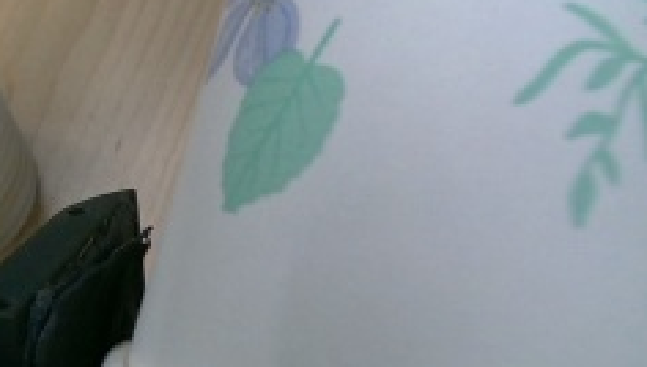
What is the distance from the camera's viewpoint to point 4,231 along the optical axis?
0.645 feet

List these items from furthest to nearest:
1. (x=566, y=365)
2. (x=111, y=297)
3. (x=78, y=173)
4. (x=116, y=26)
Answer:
1. (x=116, y=26)
2. (x=78, y=173)
3. (x=111, y=297)
4. (x=566, y=365)

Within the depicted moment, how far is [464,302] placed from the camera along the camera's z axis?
0.055 metres

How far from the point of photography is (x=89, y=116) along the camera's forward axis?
0.761 ft

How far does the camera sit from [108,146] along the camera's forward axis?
0.226 m

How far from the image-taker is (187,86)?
246mm

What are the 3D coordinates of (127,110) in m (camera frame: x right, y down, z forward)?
(-0.077, -0.028, 0.235)

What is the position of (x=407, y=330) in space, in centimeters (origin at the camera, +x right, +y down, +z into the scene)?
(0.8, 1.4, 5.6)

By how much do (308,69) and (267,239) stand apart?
0.018 m

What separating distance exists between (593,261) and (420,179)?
18 millimetres

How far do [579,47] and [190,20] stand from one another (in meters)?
0.228

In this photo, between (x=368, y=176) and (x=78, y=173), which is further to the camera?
(x=78, y=173)

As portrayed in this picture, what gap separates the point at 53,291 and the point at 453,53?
0.051 metres

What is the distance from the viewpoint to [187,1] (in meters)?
0.269

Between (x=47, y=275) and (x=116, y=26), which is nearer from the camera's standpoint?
(x=47, y=275)

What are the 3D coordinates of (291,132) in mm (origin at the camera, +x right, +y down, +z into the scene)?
(-3, -5, 63)

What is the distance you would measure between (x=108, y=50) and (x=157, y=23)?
2.5cm

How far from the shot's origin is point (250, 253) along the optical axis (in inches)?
2.47

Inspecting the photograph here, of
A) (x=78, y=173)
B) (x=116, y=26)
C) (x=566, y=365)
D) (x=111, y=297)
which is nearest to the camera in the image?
(x=566, y=365)

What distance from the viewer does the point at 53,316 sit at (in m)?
0.066

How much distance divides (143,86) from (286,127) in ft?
0.639

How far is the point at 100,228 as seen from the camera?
7.9cm

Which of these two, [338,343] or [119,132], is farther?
[119,132]
